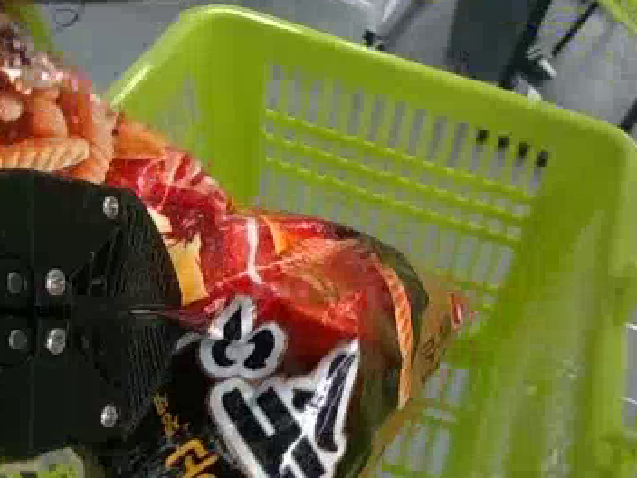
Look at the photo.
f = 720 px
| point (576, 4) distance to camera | 236.9 cm |
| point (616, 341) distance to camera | 25.5 cm |
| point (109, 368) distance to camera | 14.9 cm |
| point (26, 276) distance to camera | 13.0 cm |
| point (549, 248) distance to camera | 41.2 cm |
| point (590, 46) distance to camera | 230.1 cm |
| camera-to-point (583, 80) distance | 215.1 cm |
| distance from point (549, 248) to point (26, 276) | 33.8 cm |
